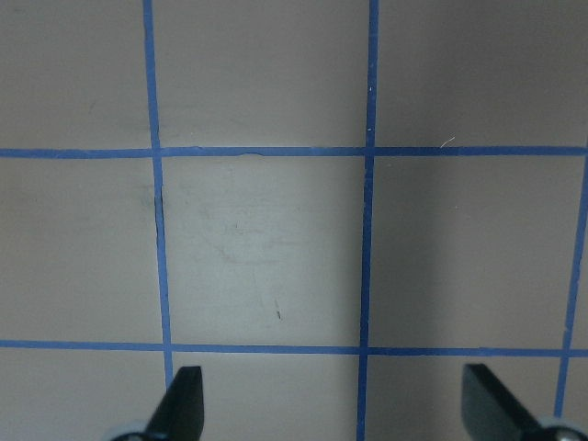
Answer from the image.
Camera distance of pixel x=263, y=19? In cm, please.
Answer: That's 45.1 cm.
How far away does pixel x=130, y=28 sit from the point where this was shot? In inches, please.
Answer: Roughly 18.0 in.
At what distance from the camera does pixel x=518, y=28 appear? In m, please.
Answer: About 0.443 m from the camera.
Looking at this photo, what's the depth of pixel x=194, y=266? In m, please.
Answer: 0.504 m from the camera.
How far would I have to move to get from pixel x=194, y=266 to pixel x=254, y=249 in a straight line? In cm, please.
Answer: The distance is about 7.5 cm.
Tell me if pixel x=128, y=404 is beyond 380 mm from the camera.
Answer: Yes.
